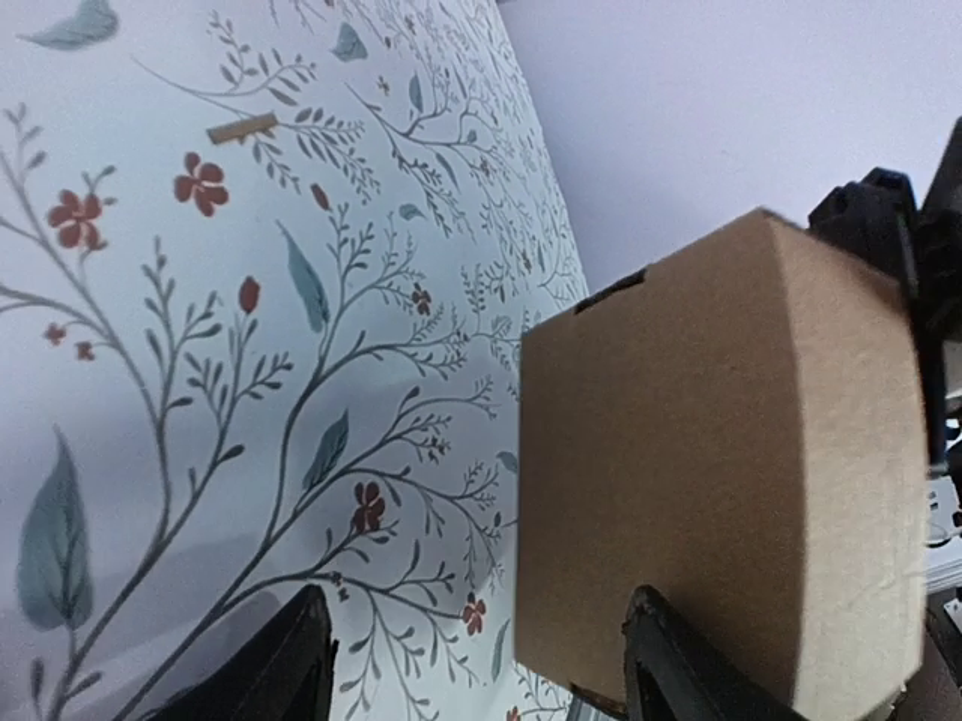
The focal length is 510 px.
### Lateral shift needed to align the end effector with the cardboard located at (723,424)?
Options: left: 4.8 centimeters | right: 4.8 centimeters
right: 4.8 centimeters

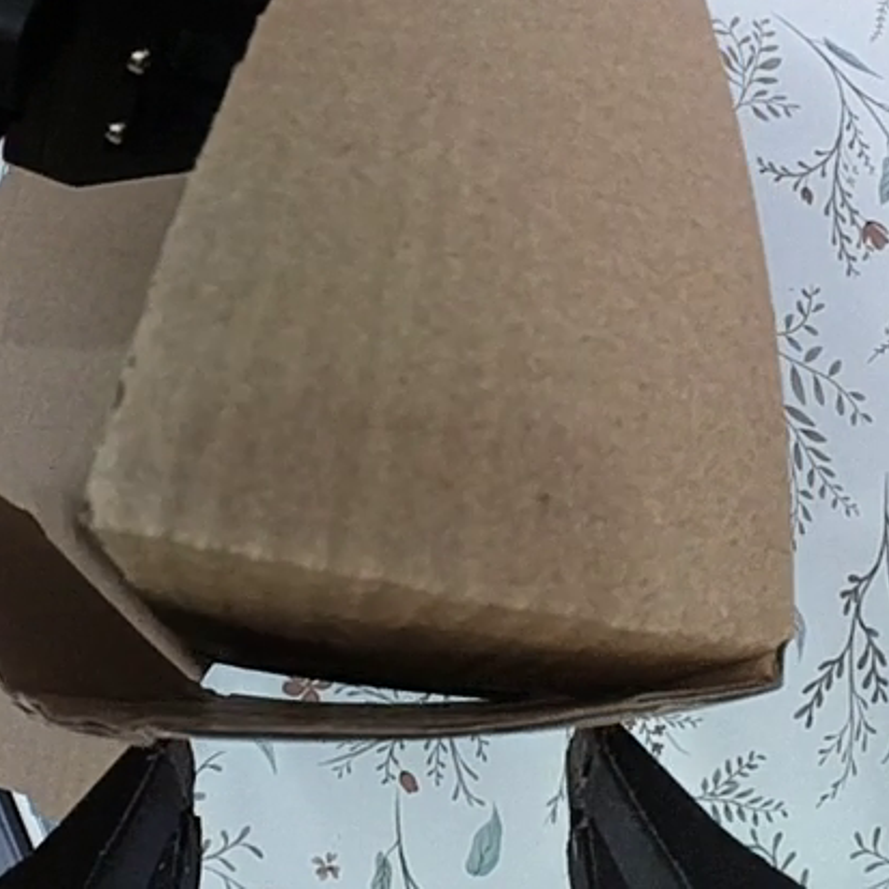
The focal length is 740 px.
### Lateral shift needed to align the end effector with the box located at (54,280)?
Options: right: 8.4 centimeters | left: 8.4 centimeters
left: 8.4 centimeters

